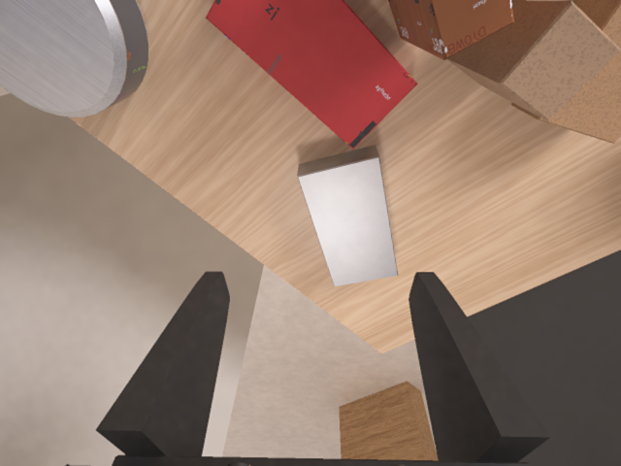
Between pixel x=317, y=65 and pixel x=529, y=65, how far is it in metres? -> 0.100
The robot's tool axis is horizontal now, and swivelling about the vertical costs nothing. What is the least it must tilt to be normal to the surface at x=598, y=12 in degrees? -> 0
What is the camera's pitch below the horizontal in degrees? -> 53
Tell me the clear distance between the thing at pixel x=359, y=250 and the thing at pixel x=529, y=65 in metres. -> 0.062
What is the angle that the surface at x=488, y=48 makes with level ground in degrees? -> 90
